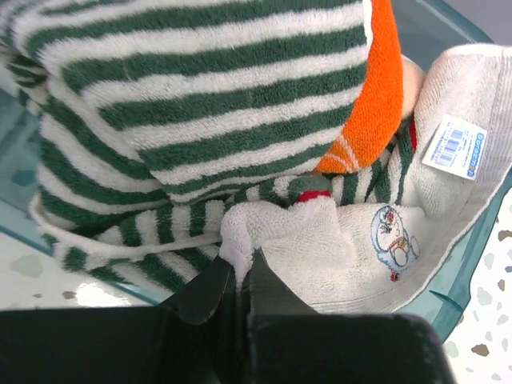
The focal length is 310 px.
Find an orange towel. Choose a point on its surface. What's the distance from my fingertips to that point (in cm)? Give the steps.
Where the fingertips would meet: pixel (243, 246), depth ≈ 14.8 cm
Orange towel: pixel (376, 104), depth ≈ 16.4 cm
Ahead = object depth - fingertip depth = 16.4 - 14.8 = 1.6 cm
Right of the fingertips ≈ 6.9 cm
Down from the fingertips ≈ -7.2 cm
Total distance = √(ahead² + right² + down²) = √(1.6² + 6.9² + (-7.2)²) = 10.1 cm
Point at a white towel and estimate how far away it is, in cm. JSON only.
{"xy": [337, 248], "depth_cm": 16.7}
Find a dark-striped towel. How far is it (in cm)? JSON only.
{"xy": [200, 81], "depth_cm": 11.4}
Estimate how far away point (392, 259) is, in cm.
19.2
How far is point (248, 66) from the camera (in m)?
0.12
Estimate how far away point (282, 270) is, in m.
0.16
